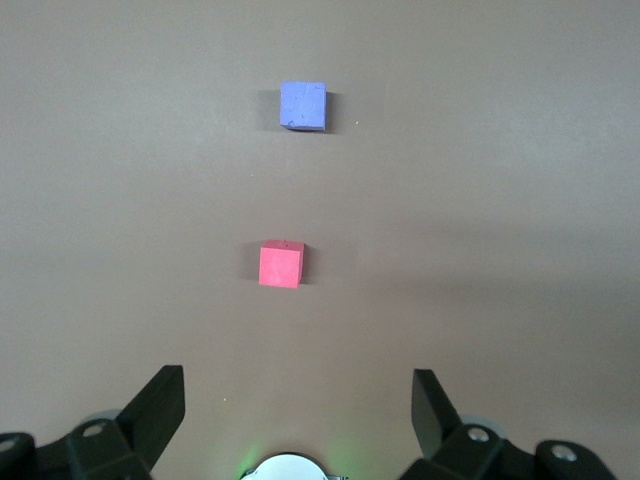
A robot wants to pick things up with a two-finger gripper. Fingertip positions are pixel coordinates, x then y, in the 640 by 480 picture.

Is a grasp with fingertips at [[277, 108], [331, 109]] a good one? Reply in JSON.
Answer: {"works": true}

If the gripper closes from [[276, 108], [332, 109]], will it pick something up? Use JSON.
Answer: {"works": true}

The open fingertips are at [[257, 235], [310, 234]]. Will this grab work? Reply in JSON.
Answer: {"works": false, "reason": "slips"}

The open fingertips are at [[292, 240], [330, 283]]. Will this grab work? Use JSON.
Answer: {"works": false, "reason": "slips"}

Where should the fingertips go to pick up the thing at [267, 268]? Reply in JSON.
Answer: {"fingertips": [[256, 260], [308, 265]]}

